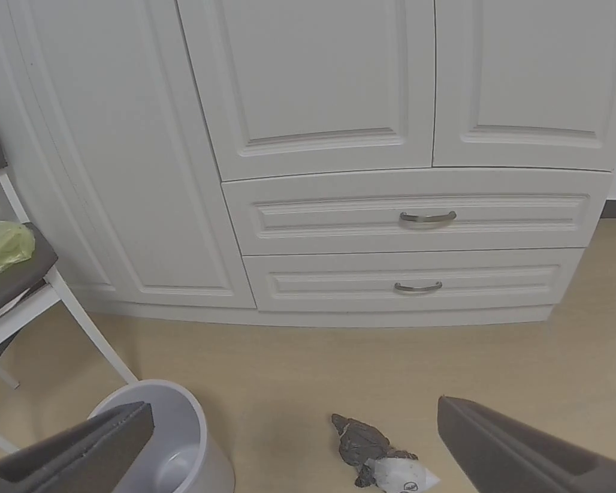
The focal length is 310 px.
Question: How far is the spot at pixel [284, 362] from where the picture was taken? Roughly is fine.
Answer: Somewhere near 75 cm.

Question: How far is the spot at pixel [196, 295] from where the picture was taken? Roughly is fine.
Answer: Somewhere near 80 cm.

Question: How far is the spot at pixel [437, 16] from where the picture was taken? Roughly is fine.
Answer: Somewhere near 38 cm.

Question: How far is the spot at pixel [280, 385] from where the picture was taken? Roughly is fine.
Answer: Somewhere near 70 cm.

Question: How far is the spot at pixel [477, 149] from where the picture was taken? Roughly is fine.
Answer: Somewhere near 50 cm.

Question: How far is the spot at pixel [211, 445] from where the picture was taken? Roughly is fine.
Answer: Somewhere near 41 cm.

